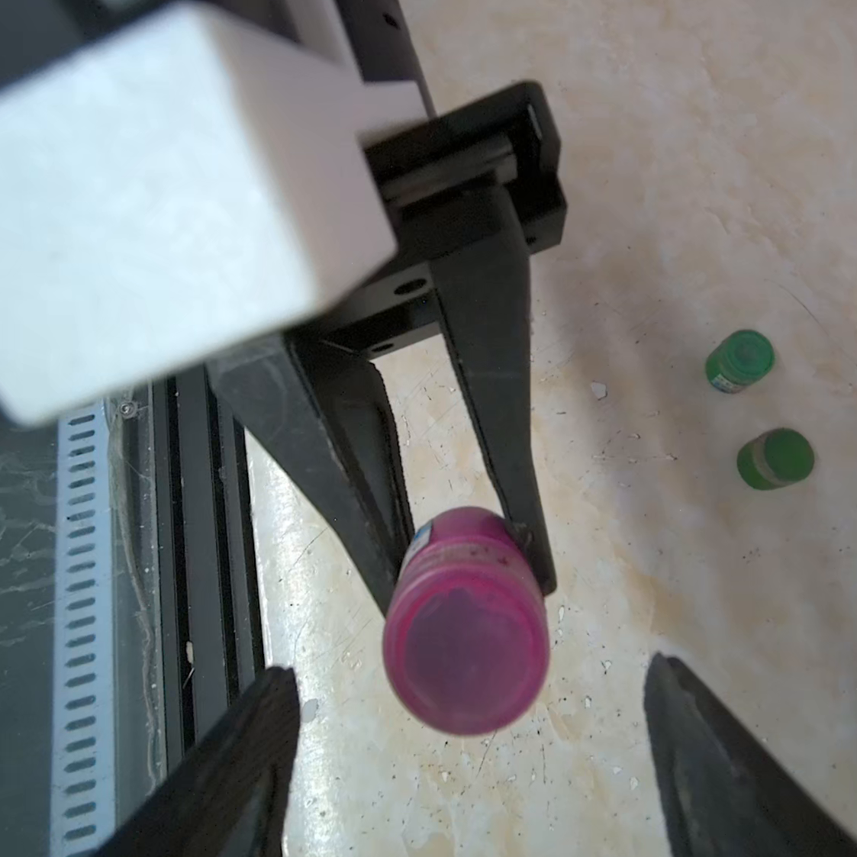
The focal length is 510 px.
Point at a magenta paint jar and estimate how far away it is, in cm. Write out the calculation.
Pixel: (464, 617)
Opposite edges: (385, 626), (545, 616)
Apparent size = √((545 − 385)² + (626 − 616)²) = 160 px
Actual size ≈ 3.1 cm
Depth = focal length × actual size ÷ apparent size = 510 × 3.1 ÷ 160 = 9.9 cm
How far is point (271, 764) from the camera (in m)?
0.09
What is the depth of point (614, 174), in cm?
43.4
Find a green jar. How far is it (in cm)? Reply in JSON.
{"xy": [743, 356], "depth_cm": 34.6}
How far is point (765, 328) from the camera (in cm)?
38.9
